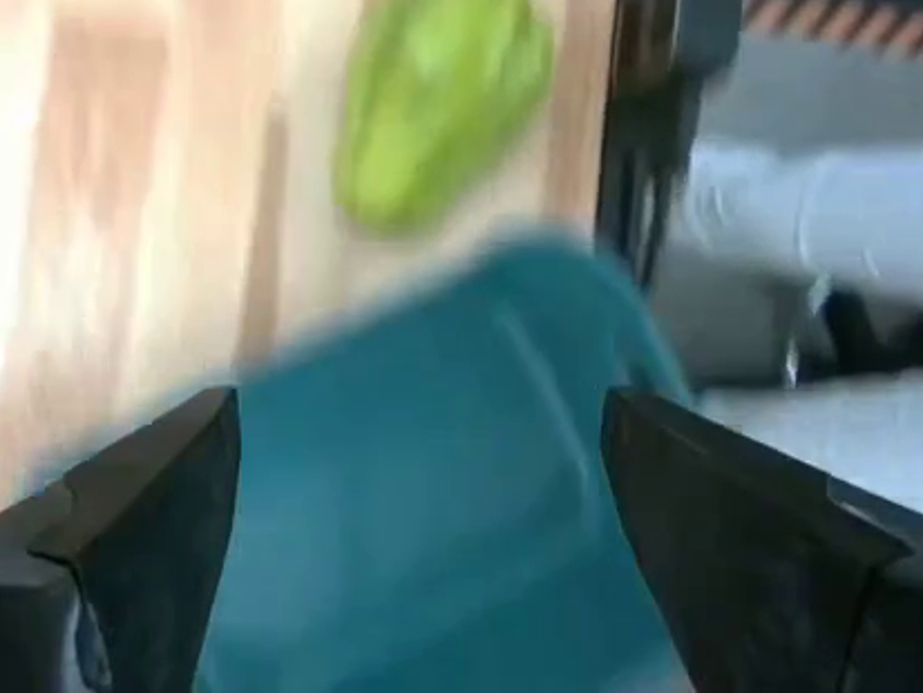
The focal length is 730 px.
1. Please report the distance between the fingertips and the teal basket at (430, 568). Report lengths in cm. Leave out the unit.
20.7
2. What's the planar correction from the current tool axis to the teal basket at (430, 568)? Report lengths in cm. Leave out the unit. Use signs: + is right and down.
(2.0, 14.8)
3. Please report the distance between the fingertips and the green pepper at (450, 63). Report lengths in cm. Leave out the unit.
17.1
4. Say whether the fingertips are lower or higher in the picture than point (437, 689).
higher
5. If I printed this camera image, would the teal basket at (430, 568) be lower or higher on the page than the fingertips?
lower
